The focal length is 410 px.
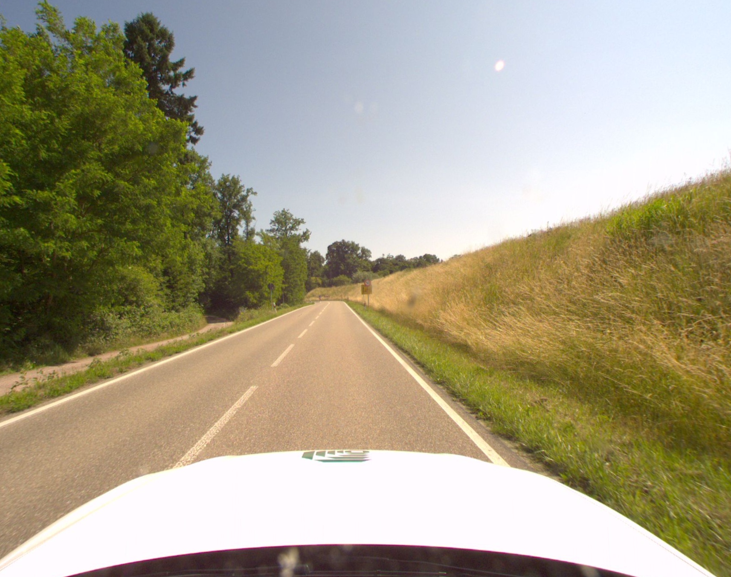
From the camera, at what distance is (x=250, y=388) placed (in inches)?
264

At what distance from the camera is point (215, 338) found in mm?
14906

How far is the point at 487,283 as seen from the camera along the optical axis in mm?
18828

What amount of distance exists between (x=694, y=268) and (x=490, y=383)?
4.97 m

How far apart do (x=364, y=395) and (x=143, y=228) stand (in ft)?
46.5

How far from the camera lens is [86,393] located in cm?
642

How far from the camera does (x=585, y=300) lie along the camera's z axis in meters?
9.81

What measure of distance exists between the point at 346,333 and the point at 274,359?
7.13 meters

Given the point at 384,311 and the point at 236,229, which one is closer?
the point at 384,311

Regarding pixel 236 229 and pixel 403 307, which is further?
pixel 236 229

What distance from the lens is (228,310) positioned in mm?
59821

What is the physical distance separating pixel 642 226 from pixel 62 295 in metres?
18.5

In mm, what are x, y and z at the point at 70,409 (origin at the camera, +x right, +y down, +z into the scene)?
(-4189, 1688, 5488)

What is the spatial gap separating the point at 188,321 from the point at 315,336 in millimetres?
19033

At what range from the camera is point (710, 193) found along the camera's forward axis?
10.6 m

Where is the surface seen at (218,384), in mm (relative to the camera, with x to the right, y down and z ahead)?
(-2629, 1682, 7093)

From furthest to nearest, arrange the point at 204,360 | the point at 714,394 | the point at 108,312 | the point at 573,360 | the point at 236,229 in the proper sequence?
the point at 236,229 → the point at 108,312 → the point at 204,360 → the point at 573,360 → the point at 714,394

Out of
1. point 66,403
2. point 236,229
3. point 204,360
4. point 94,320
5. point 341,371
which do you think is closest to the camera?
point 66,403

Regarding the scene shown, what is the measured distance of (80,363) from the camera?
46.5ft

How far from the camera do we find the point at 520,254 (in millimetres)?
20256

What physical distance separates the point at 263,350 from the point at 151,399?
5541mm

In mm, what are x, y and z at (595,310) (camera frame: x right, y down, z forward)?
(4124, 399, 7920)

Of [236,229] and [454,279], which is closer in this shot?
[454,279]
